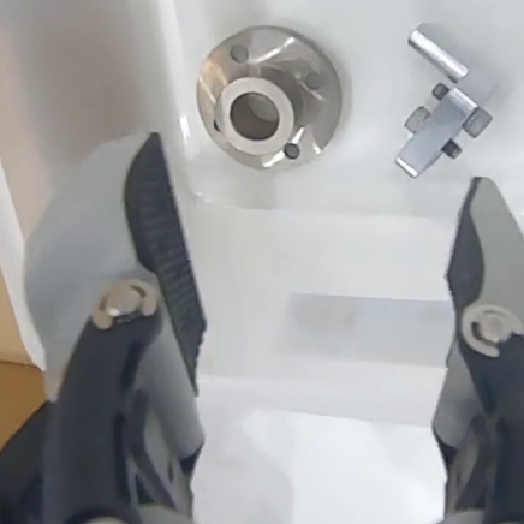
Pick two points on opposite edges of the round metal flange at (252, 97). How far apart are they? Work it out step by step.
Physical span ≈ 5.3 cm
Edges: (197, 97), (341, 97)
Span in pixels = 341 - 197 = 144 px
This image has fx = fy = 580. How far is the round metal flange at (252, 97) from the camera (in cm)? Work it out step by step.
Distance = focal length · physical span / span in pixels = 580 · 5.3 / 144 = 21.3 cm
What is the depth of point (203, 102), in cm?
21.6
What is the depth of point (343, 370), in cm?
16.5
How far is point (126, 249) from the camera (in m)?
0.106
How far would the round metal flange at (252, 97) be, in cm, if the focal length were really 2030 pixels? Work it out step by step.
Distance = focal length · physical span / span in pixels = 2030 · 5.3 / 144 = 74.7 cm
